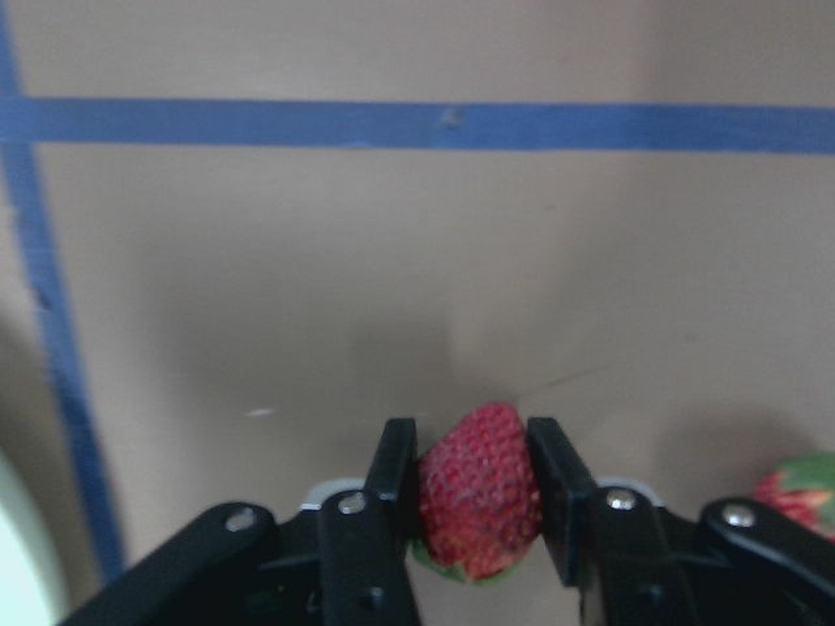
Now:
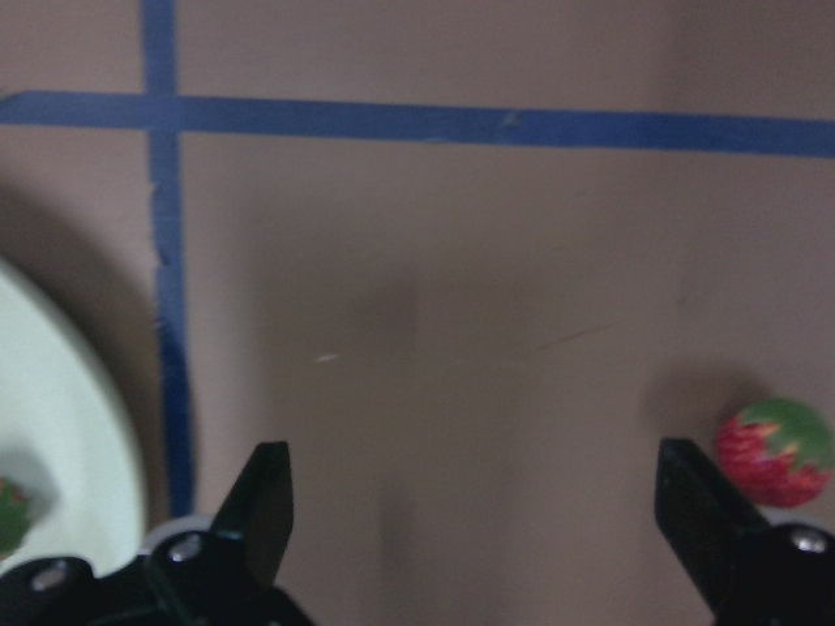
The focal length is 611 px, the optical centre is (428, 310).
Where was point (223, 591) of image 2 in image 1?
on the gripper
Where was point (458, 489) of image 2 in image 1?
hidden
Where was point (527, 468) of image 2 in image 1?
hidden
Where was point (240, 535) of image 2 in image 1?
on the gripper
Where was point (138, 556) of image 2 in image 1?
on the gripper
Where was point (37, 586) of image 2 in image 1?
on the gripper
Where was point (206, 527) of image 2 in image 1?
on the gripper
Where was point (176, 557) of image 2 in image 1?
on the gripper
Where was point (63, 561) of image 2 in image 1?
on the gripper
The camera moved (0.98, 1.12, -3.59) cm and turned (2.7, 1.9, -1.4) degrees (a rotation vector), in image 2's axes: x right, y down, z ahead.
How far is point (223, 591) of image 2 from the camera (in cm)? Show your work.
In image 1: it moves with the camera, so can't triangulate
Depth by eye ≈ 8.3 cm
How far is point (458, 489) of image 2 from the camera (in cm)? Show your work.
In image 1: hidden, so can't triangulate
Depth by eye ≈ 20.2 cm
